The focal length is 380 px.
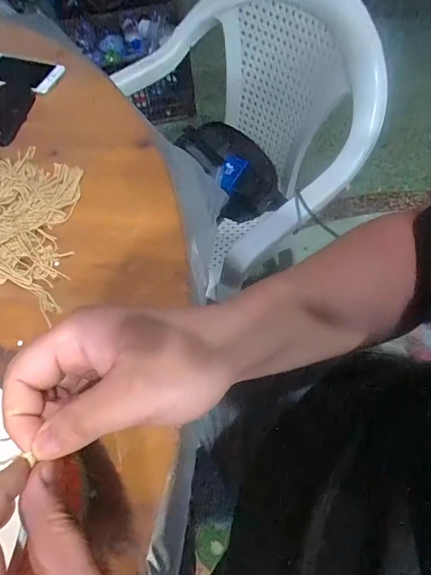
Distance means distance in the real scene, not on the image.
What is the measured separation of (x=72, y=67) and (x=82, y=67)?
14 mm

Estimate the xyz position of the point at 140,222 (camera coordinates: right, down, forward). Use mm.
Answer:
(-87, -75, 443)

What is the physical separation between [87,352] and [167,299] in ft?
0.644

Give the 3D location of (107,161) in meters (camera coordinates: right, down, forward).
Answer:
(-0.136, -0.159, 0.486)

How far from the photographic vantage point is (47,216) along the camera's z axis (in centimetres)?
43.6

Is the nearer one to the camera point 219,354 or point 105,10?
point 219,354

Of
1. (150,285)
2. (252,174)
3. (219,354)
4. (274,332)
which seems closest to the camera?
(219,354)

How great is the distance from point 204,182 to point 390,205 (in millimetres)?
1107

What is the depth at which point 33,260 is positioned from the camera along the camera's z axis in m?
0.415

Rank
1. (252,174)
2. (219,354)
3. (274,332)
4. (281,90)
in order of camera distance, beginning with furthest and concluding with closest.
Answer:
1. (252,174)
2. (281,90)
3. (274,332)
4. (219,354)

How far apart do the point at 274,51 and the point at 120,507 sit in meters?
0.792

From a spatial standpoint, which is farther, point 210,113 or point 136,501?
point 210,113

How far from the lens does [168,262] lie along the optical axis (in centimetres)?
41.5

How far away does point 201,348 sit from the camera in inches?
7.95

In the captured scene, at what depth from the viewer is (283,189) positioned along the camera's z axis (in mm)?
967

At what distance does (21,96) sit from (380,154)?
4.397 ft

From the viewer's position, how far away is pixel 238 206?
935 mm

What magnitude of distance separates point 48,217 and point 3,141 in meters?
0.156

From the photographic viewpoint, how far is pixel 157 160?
0.484 meters

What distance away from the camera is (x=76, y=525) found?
0.582ft

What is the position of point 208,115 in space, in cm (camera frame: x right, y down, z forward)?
(-2.8, -66.9, 151.9)

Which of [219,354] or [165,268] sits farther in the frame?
[165,268]

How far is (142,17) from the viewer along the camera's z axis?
4.243ft
